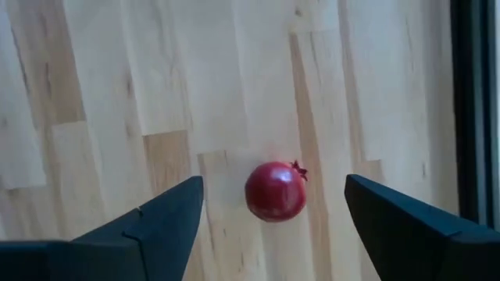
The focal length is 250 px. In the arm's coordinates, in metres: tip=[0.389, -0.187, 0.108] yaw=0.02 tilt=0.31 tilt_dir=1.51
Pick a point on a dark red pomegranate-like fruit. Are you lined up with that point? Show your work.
Dark red pomegranate-like fruit: at (275, 188)
Going straight down, the gripper lands at: (263, 155)
Error right in the image ≈ 0.007 m
Error up in the image ≈ -0.022 m
Image right, in the arm's axes = (cos(yaw), sin(yaw)) = (cos(0.02), sin(0.02)) = (1.000, 0.020)
Image up, in the arm's axes = (-sin(yaw), cos(yaw)) = (-0.020, 1.000)
Move = error right × image right + error up × image up = 0.007 × (1.000, 0.020) + (-0.022) × (-0.020, 1.000) = (0.007, -0.022) m
New position = tip + move = (0.389, -0.187) + (0.007, -0.022) = (0.396, -0.209) m
Distance to move = √(0.007² + (-0.022)²) = 0.023 m
Lined up (within 0.02 m)? 0.023 ≥ 0.02, so no
